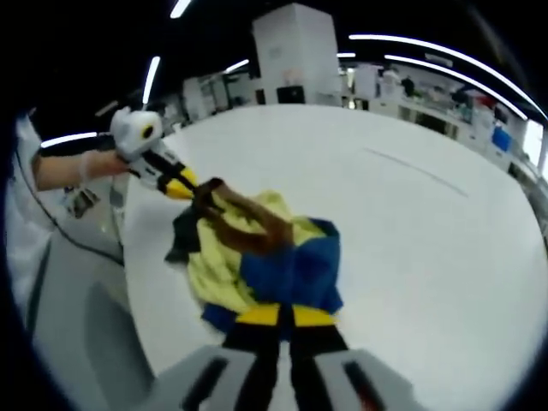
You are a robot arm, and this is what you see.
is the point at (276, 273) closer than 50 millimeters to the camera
no
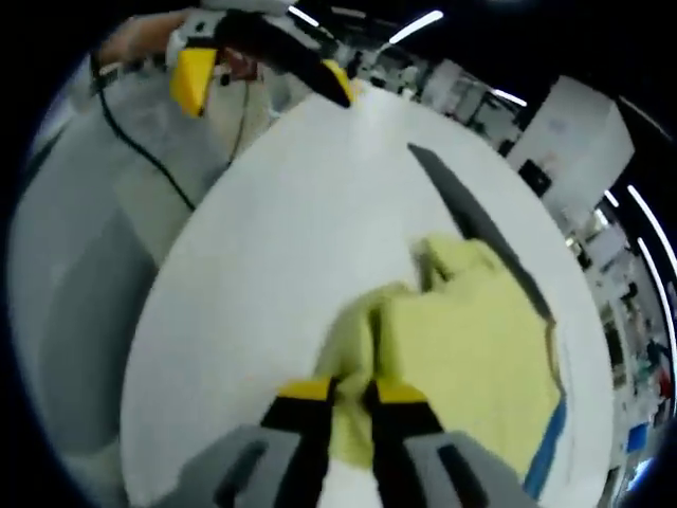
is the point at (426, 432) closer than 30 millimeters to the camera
no
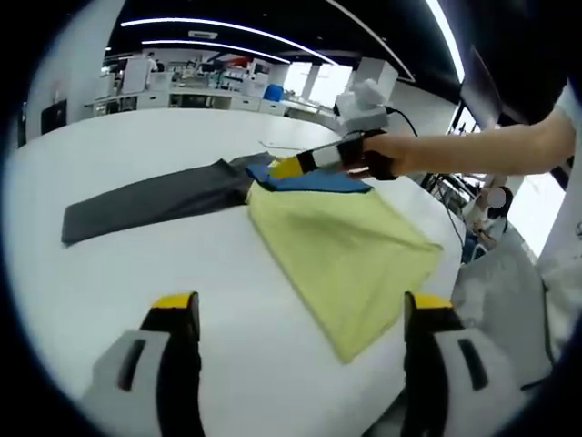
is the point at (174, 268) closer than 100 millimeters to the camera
no
